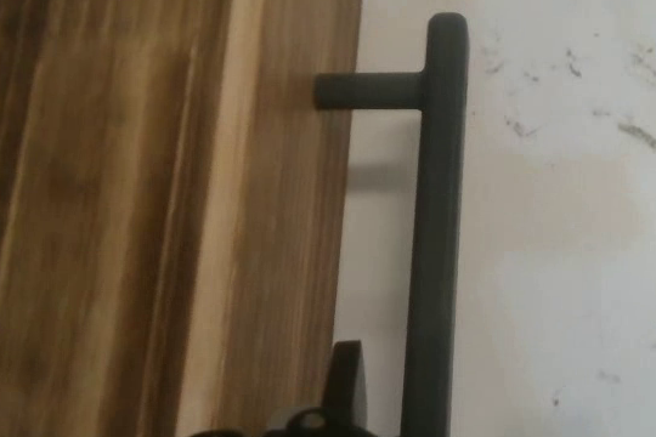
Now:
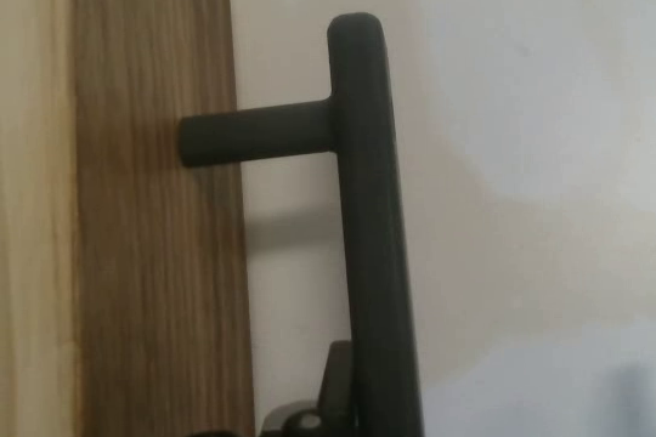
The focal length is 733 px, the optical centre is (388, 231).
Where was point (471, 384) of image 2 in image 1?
out of view
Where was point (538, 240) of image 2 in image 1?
out of view
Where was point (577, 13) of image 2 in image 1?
out of view
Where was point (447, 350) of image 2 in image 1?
out of view
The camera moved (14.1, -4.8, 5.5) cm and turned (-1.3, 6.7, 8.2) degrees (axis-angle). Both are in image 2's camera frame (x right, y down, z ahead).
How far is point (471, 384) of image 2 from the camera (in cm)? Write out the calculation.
Same point in image 1: out of view, so can't triangulate
Depth by eye: about 23.5 cm
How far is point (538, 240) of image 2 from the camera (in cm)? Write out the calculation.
Same point in image 1: out of view, so can't triangulate
Depth by eye: about 24.0 cm
